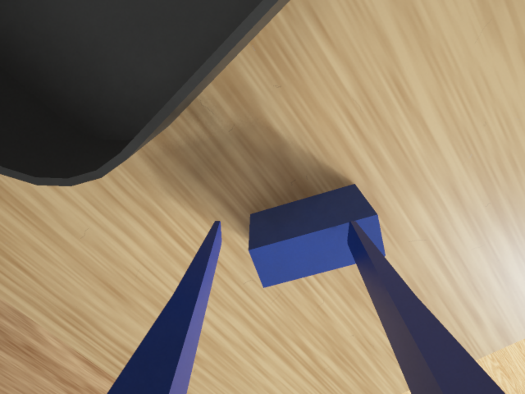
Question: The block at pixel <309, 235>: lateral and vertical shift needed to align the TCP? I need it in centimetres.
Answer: Right: 1.5 cm, then down: 0.5 cm.

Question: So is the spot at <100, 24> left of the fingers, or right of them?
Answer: Left.

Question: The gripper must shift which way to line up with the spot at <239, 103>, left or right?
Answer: Left.

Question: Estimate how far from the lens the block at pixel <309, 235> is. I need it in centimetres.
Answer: 17.9 cm.

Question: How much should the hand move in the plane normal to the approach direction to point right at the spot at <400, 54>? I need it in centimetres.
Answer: Right: 6.7 cm, then up: 8.8 cm.

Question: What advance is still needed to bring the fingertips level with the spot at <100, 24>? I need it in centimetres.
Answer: 4.3 cm.

